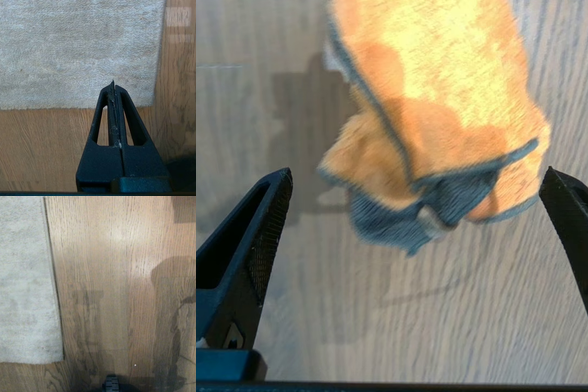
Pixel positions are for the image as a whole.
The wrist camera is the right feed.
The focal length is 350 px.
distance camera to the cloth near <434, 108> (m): 0.169
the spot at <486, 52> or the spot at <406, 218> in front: spot at <486, 52>
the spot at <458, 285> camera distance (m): 0.287
